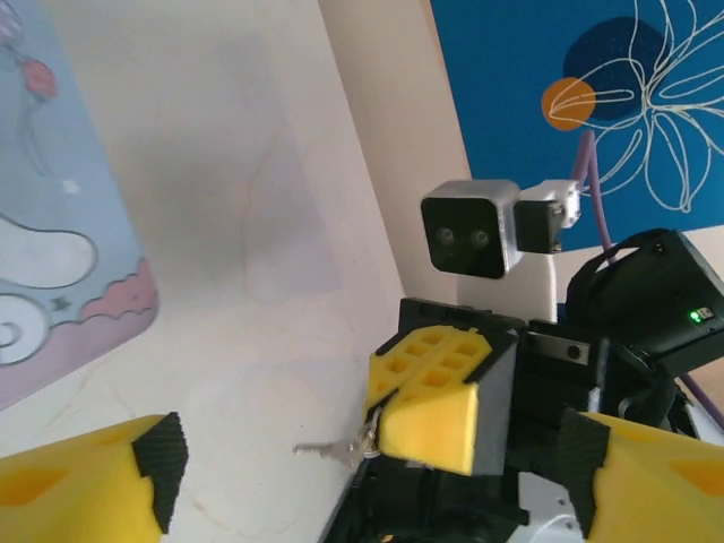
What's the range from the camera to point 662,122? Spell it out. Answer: Fifty-two centimetres
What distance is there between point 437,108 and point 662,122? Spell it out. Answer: Twenty-seven centimetres
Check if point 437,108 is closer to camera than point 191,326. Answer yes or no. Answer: No
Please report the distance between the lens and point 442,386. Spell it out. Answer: Seventeen centimetres
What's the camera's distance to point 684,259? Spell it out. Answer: Twenty-three centimetres
